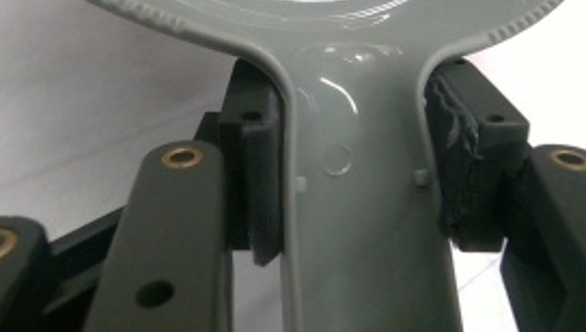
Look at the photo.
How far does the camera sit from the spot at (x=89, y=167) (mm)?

139 mm

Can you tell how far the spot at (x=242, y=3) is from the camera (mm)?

110 mm

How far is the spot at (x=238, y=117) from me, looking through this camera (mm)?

81 mm

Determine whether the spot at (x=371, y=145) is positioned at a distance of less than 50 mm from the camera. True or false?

False

